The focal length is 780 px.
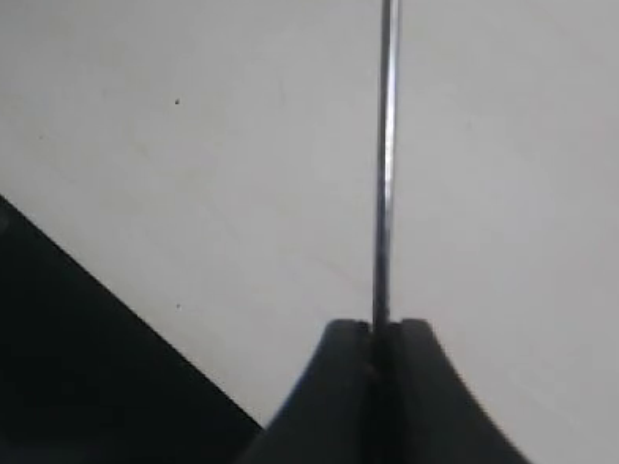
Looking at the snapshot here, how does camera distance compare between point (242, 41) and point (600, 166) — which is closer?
point (600, 166)

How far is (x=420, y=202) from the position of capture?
270mm

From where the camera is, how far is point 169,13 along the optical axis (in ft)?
1.007

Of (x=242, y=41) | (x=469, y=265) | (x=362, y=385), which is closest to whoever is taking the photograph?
(x=362, y=385)

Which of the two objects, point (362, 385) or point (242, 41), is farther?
point (242, 41)

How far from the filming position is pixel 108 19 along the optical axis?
32.1cm

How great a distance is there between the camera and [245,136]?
30.0cm

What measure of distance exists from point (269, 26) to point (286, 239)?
81 millimetres

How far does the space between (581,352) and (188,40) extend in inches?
7.30

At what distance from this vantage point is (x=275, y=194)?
298 millimetres

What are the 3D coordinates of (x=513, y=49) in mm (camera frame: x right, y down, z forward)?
(67, -59, 246)

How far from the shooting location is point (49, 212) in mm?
352

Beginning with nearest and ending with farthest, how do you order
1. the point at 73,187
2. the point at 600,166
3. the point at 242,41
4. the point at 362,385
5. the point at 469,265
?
the point at 362,385
the point at 600,166
the point at 469,265
the point at 242,41
the point at 73,187

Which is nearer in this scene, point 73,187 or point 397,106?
point 397,106

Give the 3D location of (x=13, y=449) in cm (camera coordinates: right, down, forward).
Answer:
(-12.4, 9.0, 35.3)

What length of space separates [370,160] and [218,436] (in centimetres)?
13.3

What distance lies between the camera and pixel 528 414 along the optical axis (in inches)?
10.44

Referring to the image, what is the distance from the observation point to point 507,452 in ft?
0.269

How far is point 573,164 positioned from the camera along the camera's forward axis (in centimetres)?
24.3

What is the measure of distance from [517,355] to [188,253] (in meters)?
0.136

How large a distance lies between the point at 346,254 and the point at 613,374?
100 mm

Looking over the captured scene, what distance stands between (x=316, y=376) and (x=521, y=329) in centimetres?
17.8

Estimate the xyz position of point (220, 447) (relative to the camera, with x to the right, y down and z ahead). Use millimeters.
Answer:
(-35, 87, 331)
